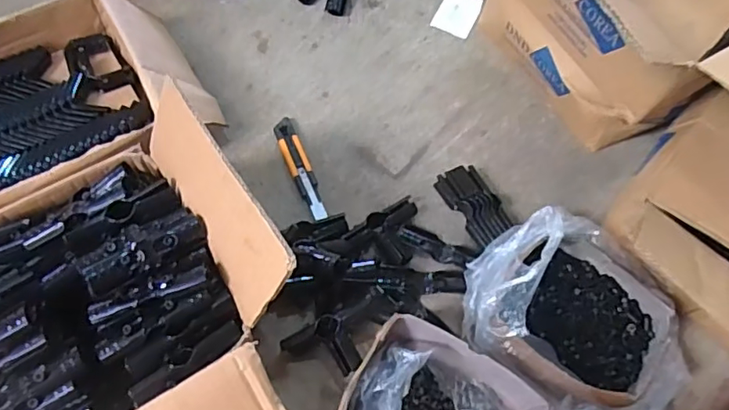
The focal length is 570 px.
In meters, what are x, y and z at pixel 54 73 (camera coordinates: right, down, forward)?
(-0.473, -0.200, 0.825)

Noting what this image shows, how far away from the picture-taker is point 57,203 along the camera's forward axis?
679mm

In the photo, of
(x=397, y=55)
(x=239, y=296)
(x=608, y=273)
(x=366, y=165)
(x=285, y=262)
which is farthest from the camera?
(x=397, y=55)

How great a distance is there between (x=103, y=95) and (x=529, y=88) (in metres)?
0.674

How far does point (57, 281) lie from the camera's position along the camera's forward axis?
23.37 inches

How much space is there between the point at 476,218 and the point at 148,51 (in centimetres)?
52.2

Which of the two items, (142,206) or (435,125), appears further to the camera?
(435,125)

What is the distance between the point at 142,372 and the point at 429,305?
15.02 inches

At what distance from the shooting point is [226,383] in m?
0.595

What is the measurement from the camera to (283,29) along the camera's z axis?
0.968 m

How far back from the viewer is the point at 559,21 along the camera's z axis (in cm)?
81.7

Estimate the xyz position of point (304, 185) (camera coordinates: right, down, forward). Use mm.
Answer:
(-91, -28, 838)

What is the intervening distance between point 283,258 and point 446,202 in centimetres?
37.4

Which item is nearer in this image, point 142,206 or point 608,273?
point 142,206

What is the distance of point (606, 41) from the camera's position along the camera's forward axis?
76.5 centimetres

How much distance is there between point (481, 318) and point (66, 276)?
0.484 m

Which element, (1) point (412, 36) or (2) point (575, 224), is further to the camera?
(1) point (412, 36)

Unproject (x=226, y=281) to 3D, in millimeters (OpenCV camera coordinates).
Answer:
(-156, 86, 624)

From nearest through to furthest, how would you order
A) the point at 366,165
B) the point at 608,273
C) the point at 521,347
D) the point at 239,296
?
1. the point at 239,296
2. the point at 521,347
3. the point at 608,273
4. the point at 366,165

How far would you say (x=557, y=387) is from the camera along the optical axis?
2.207 feet

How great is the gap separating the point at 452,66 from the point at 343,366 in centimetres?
53.3

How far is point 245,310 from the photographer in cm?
61.3

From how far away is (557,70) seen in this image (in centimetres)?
85.8
